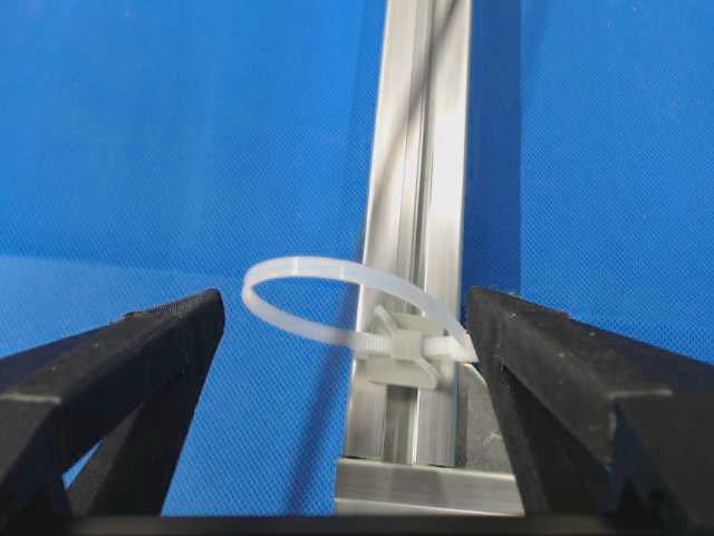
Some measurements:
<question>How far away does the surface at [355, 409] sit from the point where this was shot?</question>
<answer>The depth is 0.199 metres.</answer>
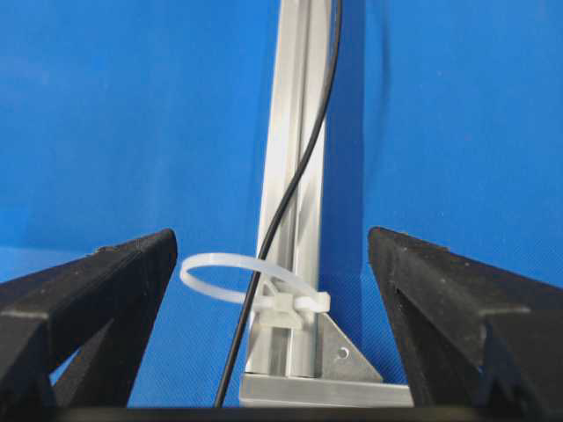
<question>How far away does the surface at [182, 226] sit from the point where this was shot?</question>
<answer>The depth is 0.309 metres.</answer>
